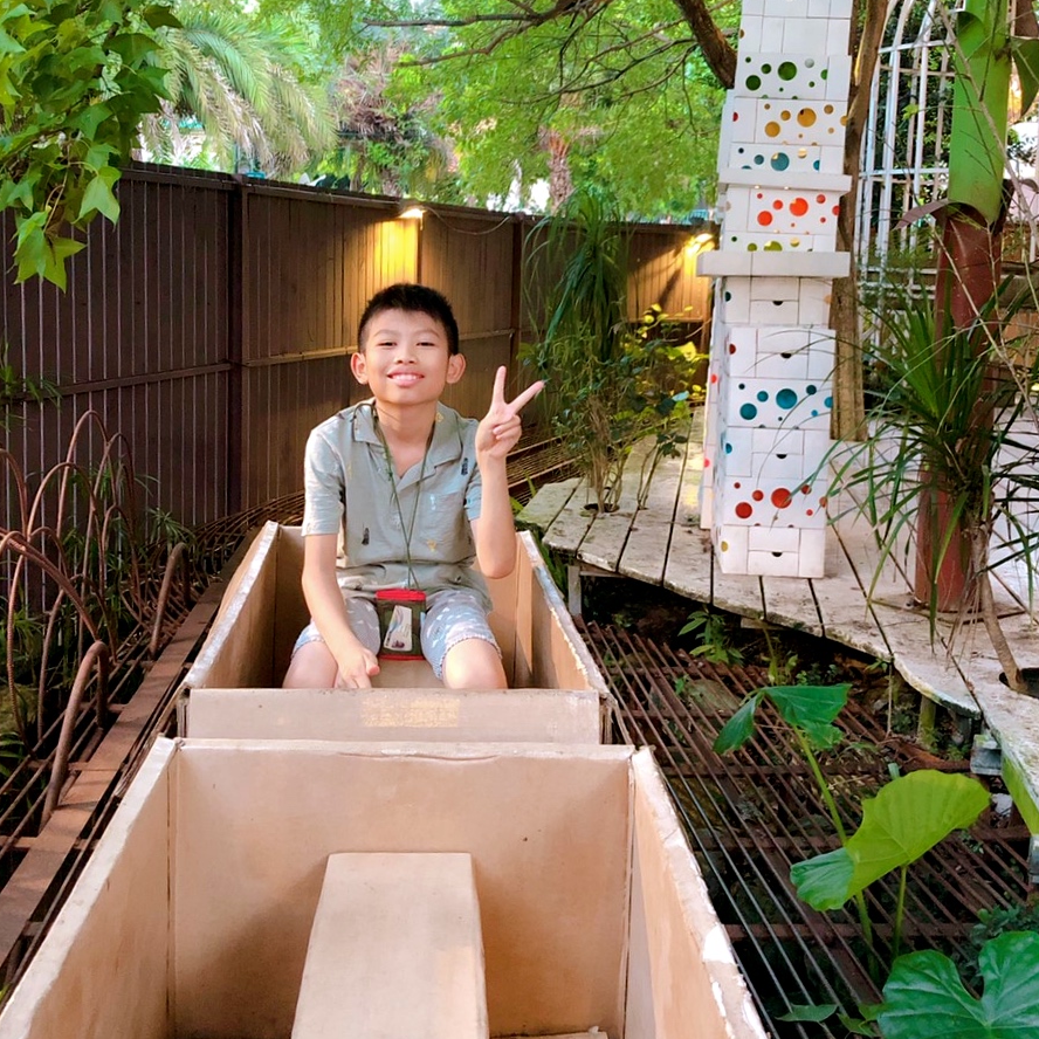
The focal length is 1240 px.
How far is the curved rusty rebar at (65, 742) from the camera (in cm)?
209.2
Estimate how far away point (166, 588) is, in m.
3.076
